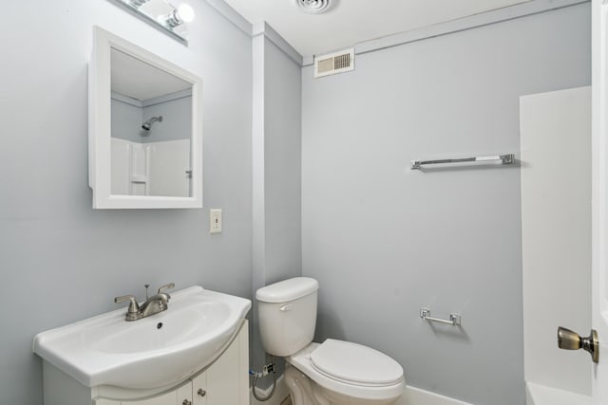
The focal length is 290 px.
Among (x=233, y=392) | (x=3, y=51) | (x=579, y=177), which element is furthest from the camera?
(x=579, y=177)

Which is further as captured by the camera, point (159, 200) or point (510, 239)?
point (510, 239)

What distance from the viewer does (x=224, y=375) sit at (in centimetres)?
105

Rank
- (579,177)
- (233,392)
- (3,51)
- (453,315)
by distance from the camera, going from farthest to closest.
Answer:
(453,315) > (579,177) > (233,392) > (3,51)

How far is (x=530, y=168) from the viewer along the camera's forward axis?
1.42 metres

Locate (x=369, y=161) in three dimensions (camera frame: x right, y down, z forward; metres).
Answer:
(0.41, -0.26, 1.84)

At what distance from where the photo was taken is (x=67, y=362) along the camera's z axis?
721 millimetres

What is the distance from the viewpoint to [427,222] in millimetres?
1678

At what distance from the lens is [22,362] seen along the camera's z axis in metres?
0.82

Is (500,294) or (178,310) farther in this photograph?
(500,294)

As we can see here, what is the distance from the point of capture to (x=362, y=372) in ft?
4.44

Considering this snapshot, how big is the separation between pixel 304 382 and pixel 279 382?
1.01ft

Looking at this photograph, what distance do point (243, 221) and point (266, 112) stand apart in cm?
65

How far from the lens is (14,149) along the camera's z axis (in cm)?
81

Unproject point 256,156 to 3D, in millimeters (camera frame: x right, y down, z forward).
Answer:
(-279, -271, 1690)

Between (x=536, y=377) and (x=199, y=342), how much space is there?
160cm

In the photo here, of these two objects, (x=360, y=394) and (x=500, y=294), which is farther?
(x=500, y=294)

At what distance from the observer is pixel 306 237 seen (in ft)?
6.64

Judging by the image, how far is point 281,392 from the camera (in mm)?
1795

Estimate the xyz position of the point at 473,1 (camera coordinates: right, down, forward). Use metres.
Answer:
(0.86, -1.02, 1.47)

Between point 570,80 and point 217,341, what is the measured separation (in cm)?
189

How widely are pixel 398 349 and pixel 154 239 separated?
4.92 ft

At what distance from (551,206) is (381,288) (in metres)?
0.96
